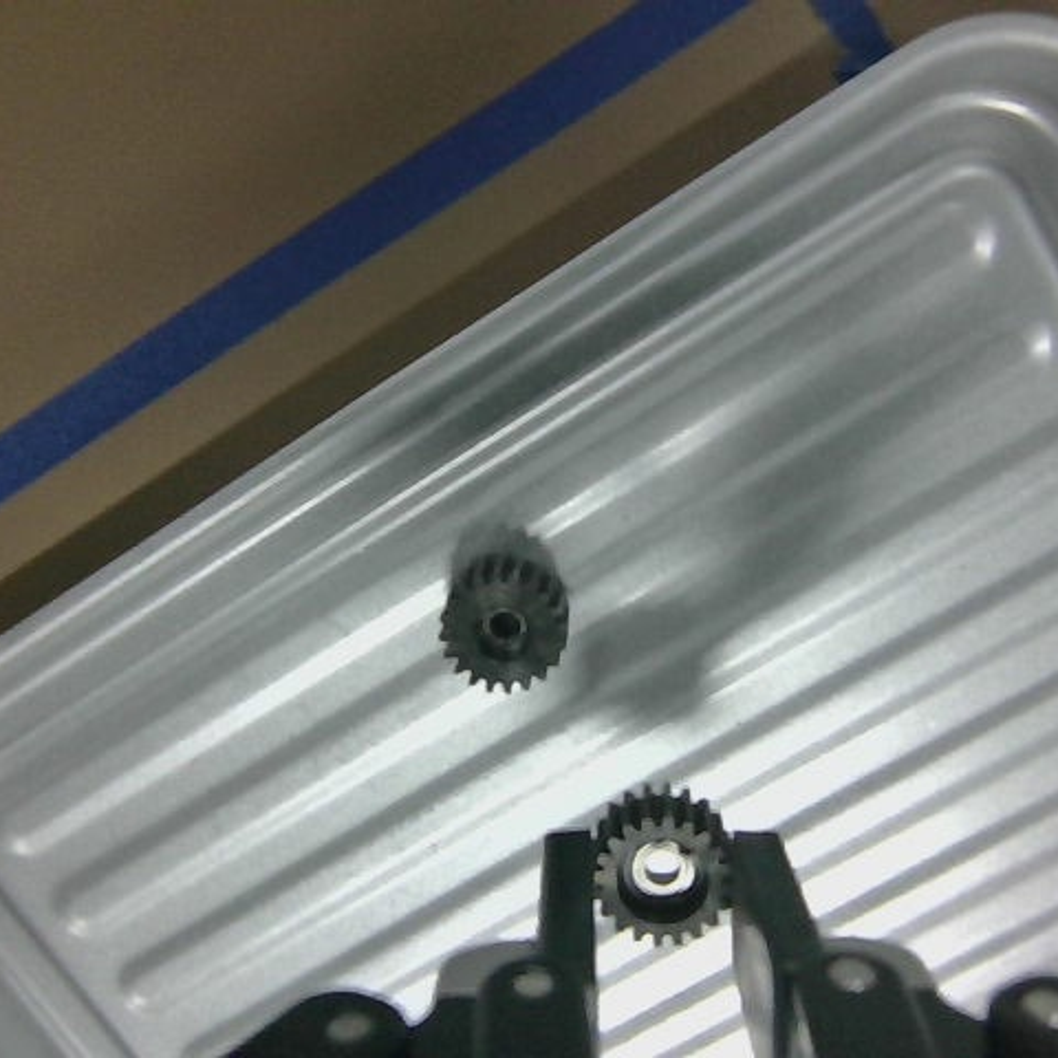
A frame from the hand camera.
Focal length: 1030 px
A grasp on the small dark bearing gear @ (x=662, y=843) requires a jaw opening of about 19 millimetres.
